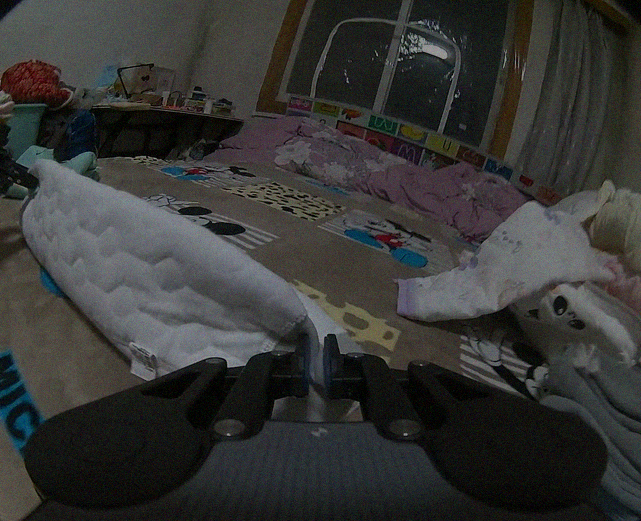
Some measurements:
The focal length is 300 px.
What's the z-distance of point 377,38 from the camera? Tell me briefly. The range from the camera to point 377,38 is 131.5 cm.
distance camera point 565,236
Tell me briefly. In camera coordinates, point 565,236 has a depth of 31.5 cm.
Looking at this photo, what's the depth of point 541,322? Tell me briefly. Measured from the camera, point 541,322 is 30.9 cm away.
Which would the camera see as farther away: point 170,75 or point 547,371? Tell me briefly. Depth comparison of point 170,75 and point 547,371: the farther is point 170,75.
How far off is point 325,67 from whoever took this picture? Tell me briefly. Along the camera's viewing axis, point 325,67 is 147.1 cm out.
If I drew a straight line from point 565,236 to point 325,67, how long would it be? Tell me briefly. The 3D distance between point 565,236 and point 325,67 comes to 166.2 cm.
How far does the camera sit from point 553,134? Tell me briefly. Relative to the camera, point 553,134 sits at a depth of 107.9 cm.
